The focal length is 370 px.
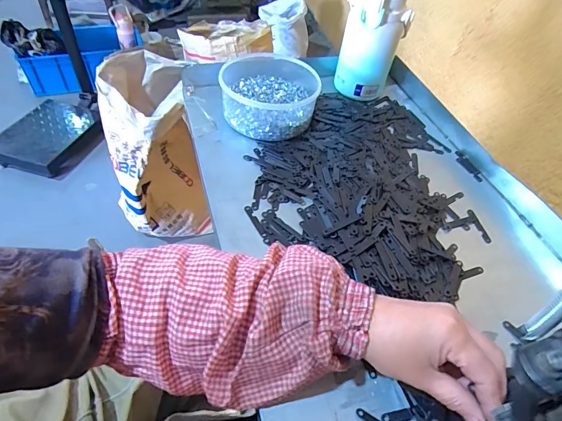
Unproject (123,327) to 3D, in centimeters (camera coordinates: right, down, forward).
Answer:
(-12.5, 9.3, 30.0)

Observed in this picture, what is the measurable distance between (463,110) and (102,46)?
74.70 inches

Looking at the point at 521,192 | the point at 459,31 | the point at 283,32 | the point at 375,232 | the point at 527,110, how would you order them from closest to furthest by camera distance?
1. the point at 375,232
2. the point at 521,192
3. the point at 527,110
4. the point at 459,31
5. the point at 283,32

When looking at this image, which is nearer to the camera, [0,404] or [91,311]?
[91,311]

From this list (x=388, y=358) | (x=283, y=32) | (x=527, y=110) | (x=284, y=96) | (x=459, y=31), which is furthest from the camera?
(x=283, y=32)

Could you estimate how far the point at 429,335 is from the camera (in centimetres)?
26.9

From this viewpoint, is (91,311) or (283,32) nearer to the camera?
(91,311)

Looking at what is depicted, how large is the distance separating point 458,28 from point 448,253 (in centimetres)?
142.0

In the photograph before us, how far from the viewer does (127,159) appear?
1.085 meters

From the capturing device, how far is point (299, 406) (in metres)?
0.317

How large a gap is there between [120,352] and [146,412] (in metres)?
0.286

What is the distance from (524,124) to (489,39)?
1.219 ft

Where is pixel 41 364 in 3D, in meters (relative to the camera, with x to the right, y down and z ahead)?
(-0.164, 0.106, 0.264)

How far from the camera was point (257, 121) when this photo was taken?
1.721ft

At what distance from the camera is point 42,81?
70.95 inches

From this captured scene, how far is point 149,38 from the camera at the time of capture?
210.6 centimetres

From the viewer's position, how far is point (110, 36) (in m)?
2.011

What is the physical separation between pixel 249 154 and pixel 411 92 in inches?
13.60

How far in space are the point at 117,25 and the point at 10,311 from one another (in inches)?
81.69

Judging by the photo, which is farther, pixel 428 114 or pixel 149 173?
pixel 149 173

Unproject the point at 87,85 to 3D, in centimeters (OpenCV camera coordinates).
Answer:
(-94.4, -61.6, 180.9)

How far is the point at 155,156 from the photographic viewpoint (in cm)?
126.9

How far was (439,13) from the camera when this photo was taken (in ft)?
4.940
